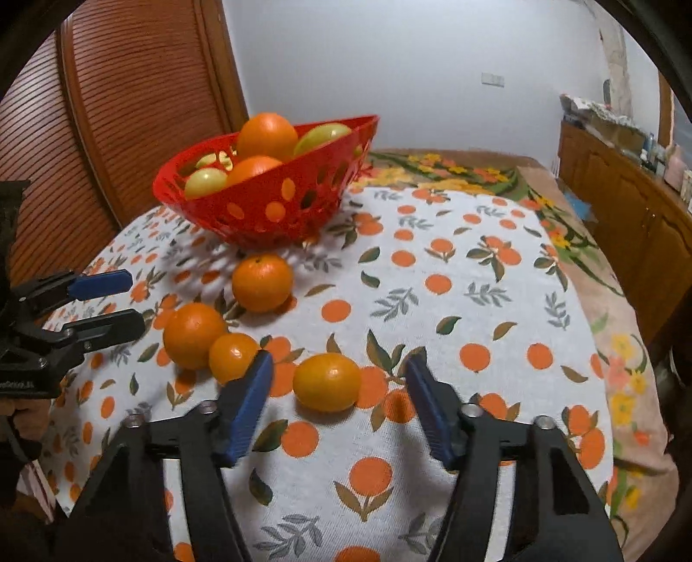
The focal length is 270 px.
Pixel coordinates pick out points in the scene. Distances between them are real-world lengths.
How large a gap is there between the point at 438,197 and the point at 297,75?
79.31 inches

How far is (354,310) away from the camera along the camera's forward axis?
0.185 meters

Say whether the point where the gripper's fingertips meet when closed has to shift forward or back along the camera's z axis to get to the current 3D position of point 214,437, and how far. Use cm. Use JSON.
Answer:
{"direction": "back", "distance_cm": 6.6}

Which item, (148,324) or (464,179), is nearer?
(148,324)

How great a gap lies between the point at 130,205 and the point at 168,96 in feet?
1.532

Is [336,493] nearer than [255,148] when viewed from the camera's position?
Yes

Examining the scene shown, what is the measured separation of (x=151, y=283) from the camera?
0.248 metres

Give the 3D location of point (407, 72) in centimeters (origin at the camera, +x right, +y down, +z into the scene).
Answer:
(47.4, -148.6, 136.3)

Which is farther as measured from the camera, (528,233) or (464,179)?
(464,179)

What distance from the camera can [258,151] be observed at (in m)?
0.262

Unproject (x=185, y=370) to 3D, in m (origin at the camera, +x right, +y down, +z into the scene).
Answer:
(-0.111, 0.061, 0.163)

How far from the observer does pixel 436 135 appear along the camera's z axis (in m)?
1.663

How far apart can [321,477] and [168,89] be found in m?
1.222

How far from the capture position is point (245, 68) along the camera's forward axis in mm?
1533

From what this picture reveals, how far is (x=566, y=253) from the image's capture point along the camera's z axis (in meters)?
0.545

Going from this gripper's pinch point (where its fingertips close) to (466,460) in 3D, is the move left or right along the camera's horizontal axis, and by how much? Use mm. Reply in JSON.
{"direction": "right", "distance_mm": 33}

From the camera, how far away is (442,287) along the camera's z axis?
189mm

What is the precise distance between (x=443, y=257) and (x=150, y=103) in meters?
1.087

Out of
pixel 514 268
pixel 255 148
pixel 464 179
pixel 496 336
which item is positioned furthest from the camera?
pixel 464 179

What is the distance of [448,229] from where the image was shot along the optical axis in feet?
0.787

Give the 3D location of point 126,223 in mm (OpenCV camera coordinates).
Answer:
(-713, -210, 667)

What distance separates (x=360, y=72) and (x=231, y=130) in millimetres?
1094

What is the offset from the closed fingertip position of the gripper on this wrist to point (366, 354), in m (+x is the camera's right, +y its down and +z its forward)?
(0.016, 0.005, 0.030)

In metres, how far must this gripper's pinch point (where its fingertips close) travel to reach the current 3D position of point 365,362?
0.031

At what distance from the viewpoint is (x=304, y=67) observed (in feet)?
4.887

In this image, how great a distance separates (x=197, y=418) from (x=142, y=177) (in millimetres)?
998

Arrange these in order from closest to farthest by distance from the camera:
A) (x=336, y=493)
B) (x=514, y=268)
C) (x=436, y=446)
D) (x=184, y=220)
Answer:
(x=436, y=446), (x=336, y=493), (x=514, y=268), (x=184, y=220)
